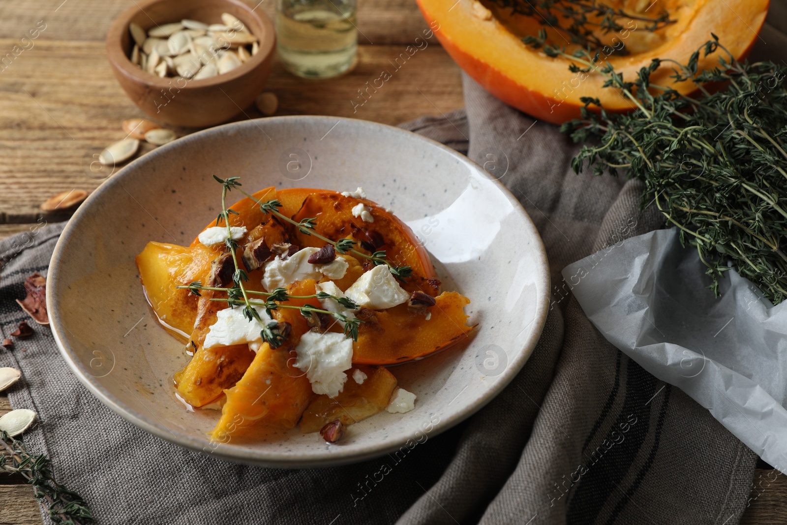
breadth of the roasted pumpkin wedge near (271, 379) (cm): 2.8
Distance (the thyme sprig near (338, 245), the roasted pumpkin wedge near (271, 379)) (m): 0.071
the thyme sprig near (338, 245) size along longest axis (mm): 100
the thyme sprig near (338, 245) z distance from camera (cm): 40.6
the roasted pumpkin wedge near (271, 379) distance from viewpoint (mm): 367
